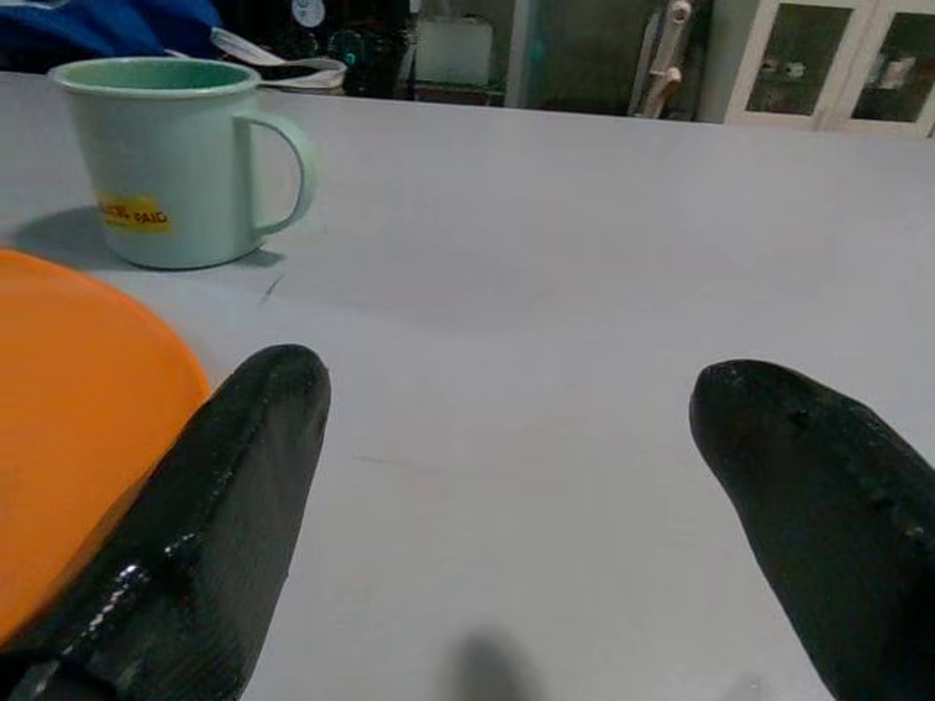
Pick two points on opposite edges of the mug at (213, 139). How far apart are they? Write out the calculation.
True size ≈ 8.6 cm
Edges: (93, 182), (279, 116)
Size in pixels = sqrt((279 - 93)^2 + (182 - 116)^2) = 197 px
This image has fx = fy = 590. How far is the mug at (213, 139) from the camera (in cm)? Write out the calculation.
Distance from the camera = focal length * true size / size in pixels = 590 * 8.6 / 197 = 25.8 cm
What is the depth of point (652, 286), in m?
0.293
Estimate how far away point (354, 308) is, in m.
0.256
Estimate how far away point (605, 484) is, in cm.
18.0
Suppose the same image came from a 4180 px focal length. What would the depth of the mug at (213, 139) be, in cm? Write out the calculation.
Distance from the camera = focal length * true size / size in pixels = 4180 * 8.6 / 197 = 182.5 cm
